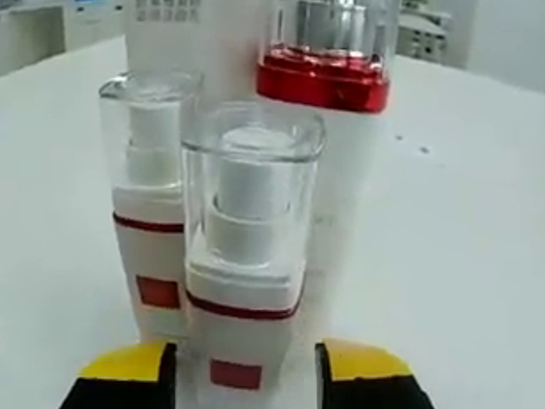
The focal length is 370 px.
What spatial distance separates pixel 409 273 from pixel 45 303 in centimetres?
20.5

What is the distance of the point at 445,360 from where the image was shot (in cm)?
16.0

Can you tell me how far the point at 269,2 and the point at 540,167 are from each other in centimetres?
41.8

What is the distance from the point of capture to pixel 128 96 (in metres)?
0.09

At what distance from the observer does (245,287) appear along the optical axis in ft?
0.28

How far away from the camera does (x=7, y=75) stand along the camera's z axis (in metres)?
0.53

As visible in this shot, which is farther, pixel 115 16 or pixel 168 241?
pixel 115 16

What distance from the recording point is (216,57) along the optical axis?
0.11 meters

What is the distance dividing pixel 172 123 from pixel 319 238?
55mm

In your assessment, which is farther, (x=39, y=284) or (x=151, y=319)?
(x=39, y=284)

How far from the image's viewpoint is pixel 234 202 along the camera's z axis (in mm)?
80

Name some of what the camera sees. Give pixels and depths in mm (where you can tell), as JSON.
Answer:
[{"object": "small clear-capped pump bottle", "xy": [245, 277]}, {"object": "red-collared bottle", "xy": [326, 30], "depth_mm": 92}]

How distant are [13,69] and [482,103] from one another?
12.426 ft

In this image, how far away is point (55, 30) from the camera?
9.884ft

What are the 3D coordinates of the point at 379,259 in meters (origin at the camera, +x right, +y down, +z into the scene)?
(0.065, 0.034, 0.220)

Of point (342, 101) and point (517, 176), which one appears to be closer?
point (342, 101)

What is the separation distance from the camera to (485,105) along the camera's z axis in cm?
54.7

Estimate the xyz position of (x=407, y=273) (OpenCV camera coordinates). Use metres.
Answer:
(0.081, 0.042, 0.211)
